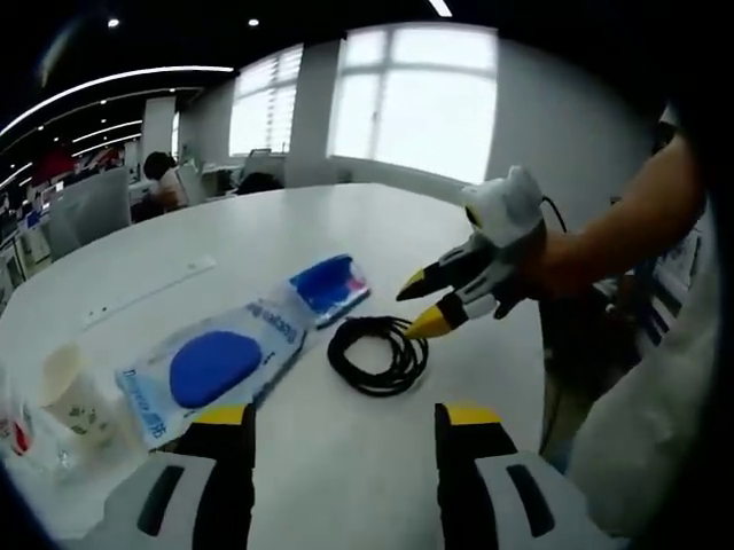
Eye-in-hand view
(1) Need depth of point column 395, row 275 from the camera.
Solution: 0.441 metres
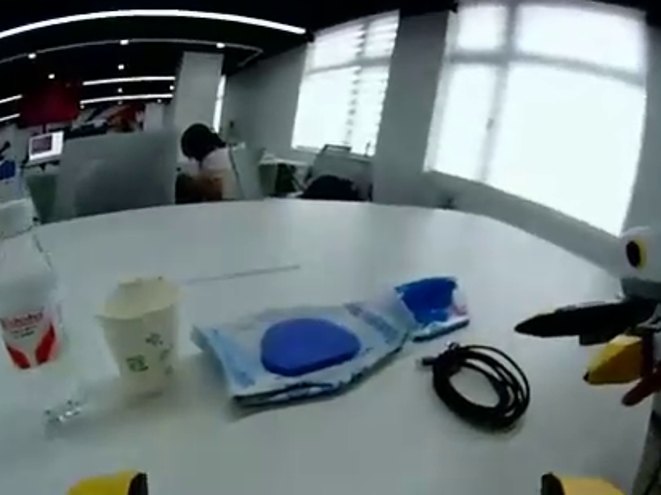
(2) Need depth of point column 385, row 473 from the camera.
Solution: 0.201 metres
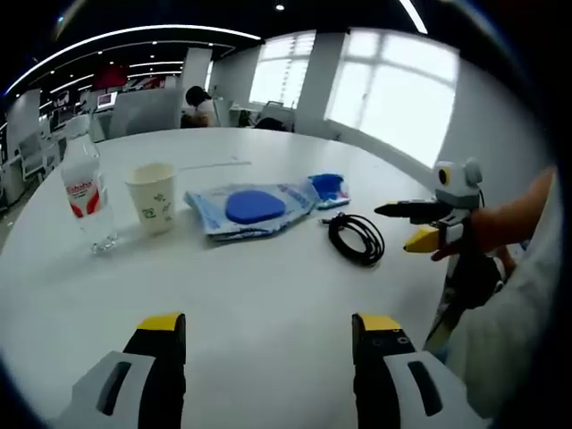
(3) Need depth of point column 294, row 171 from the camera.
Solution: 0.506 metres
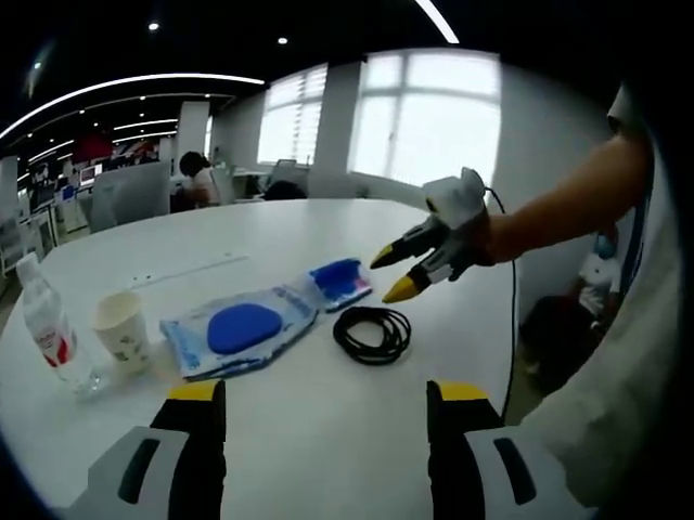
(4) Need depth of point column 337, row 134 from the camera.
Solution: 2.678 metres
